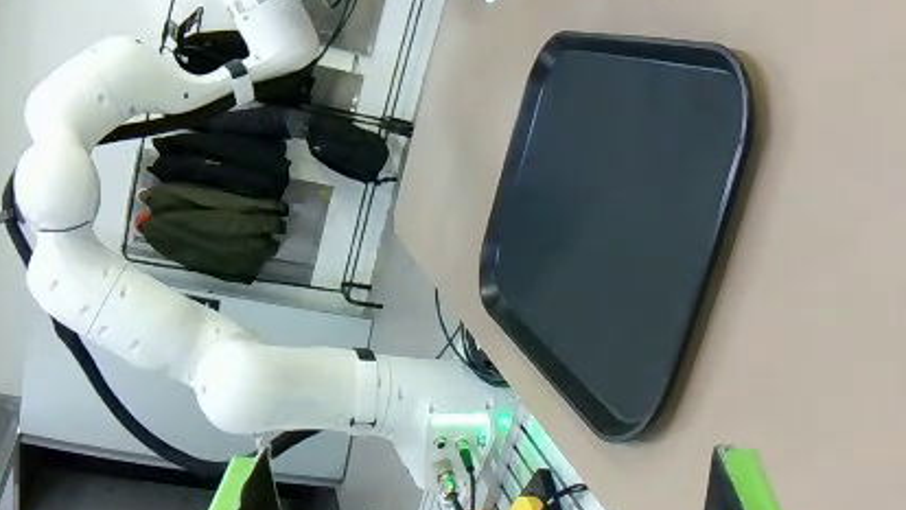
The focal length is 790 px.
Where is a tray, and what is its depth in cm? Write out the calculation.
Pixel: (611, 219)
Opposite edges: (563, 395), (661, 41)
Span in the image = √((661 − 563)² + (395 − 41)²) = 367 px
Physical span ≈ 26.4 cm
Depth = focal length × physical span ÷ span in the image = 790 × 26.4 ÷ 367 = 56.8 cm
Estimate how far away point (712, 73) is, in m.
0.482
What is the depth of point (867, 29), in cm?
36.1
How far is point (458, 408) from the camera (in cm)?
100.7
